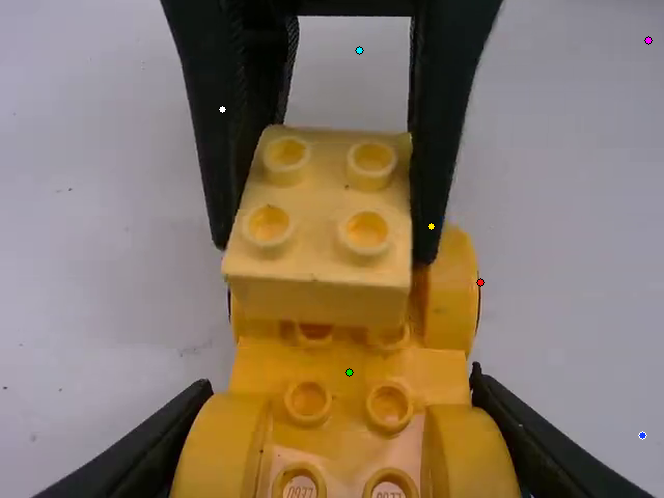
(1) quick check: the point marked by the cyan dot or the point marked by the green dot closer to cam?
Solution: The point marked by the green dot.
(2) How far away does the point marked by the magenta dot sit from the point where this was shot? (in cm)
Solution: 23.6 cm.
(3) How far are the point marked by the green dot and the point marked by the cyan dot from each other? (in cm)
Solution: 19.0 cm.
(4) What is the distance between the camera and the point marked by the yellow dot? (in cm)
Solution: 7.4 cm.
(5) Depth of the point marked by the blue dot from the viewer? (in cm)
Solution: 10.0 cm.
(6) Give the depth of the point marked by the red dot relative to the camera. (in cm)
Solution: 12.7 cm.
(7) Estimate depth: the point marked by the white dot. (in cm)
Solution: 7.0 cm.
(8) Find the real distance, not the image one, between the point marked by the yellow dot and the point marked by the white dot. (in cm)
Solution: 4.2 cm.
